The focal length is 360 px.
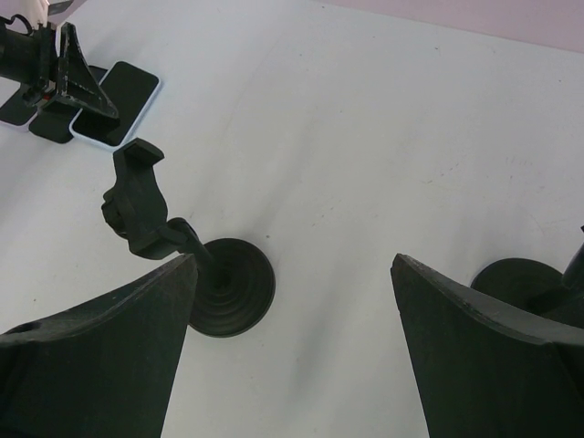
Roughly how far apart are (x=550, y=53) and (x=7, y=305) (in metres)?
0.815

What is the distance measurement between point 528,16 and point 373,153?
1.076 ft

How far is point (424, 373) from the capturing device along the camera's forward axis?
113 millimetres

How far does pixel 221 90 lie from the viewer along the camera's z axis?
0.556 meters

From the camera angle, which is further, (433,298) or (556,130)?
(556,130)

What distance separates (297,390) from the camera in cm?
35.1

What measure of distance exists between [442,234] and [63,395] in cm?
40.8

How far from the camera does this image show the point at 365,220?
431 millimetres

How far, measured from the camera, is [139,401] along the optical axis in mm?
97

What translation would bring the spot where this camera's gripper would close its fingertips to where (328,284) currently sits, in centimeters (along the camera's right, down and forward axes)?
(3.8, 5.3, 24.9)

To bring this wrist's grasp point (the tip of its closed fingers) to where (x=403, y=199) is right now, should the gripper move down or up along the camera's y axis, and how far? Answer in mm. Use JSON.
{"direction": "up", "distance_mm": 44}

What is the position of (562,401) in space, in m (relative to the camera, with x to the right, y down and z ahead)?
(0.043, 0.029, 0.057)

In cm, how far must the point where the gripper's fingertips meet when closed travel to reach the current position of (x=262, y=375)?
25.5

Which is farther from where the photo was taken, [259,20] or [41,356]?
[259,20]

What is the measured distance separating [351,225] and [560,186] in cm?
25.9

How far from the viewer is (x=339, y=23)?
1.990 ft

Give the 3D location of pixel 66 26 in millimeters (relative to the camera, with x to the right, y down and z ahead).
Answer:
(-294, -248, 450)

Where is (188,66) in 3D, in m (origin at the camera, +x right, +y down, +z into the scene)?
(-0.180, -0.259, 0.591)

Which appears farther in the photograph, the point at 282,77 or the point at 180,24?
the point at 180,24

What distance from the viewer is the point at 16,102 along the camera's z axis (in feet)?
1.886

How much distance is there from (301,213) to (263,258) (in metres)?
0.076

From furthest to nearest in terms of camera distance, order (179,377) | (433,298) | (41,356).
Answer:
1. (179,377)
2. (433,298)
3. (41,356)

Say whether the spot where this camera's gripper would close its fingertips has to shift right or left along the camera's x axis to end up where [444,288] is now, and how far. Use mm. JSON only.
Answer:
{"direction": "right", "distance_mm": 44}

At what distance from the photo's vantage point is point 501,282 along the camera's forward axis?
0.371 metres

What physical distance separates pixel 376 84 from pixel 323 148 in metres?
0.142

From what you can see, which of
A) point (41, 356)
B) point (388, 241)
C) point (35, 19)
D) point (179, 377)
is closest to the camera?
point (41, 356)

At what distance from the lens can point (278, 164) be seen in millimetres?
481
